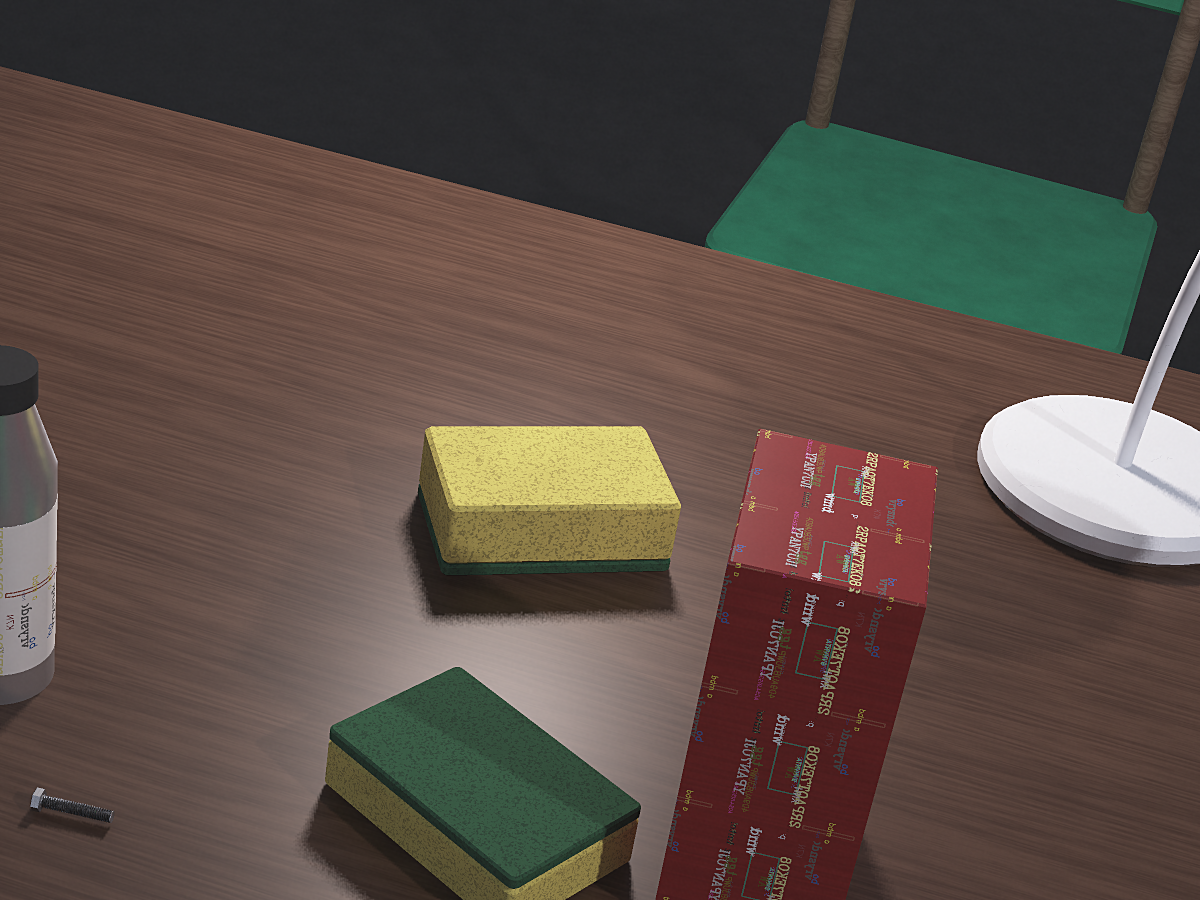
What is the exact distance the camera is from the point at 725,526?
1048mm

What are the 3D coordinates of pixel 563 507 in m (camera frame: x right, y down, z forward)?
(-0.017, 0.026, 0.973)

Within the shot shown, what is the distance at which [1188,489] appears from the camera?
1.108 metres

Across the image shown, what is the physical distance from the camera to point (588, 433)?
103.0 centimetres

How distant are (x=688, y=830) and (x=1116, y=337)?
1.488 meters

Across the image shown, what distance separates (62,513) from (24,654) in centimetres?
13.7

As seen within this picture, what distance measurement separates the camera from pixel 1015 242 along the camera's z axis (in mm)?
2330

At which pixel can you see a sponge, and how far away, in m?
[481,792], 0.812 m

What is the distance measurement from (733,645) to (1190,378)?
1.984ft

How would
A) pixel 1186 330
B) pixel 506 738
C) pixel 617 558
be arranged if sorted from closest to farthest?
pixel 506 738 < pixel 617 558 < pixel 1186 330

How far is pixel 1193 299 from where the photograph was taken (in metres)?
1.056

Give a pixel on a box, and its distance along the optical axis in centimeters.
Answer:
(802, 673), 74.2 centimeters

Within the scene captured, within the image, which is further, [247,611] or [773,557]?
[247,611]

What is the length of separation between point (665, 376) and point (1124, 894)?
1.358 ft

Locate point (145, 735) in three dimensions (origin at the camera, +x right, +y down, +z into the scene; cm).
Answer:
(-18.1, 11.4, 85.6)

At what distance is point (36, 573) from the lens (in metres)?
0.835

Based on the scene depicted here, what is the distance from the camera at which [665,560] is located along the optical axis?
3.294ft

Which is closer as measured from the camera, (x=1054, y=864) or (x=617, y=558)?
(x=1054, y=864)

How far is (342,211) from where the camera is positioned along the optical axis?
128.0cm
